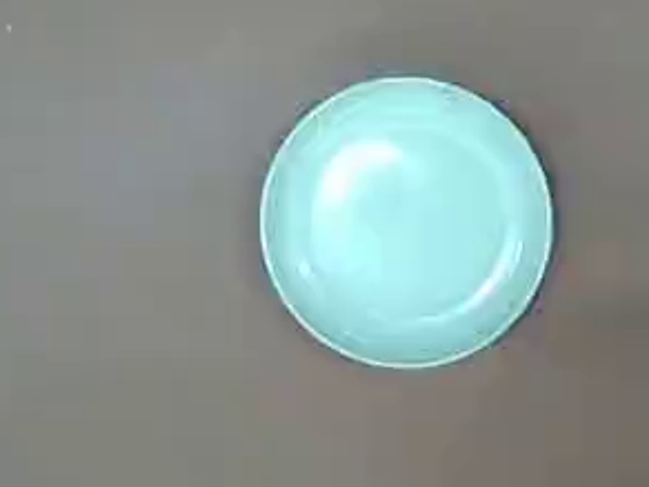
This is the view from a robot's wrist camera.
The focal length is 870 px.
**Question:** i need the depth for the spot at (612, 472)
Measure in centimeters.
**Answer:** That's 60.8 centimeters.

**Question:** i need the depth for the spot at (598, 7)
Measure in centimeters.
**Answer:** That's 57.9 centimeters.

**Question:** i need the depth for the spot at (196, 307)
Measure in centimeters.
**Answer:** That's 64.2 centimeters.

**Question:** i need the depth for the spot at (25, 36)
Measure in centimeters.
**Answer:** That's 64.1 centimeters.

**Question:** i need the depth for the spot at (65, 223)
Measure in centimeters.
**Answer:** That's 65.0 centimeters.

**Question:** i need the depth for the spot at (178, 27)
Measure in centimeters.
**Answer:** That's 62.4 centimeters.

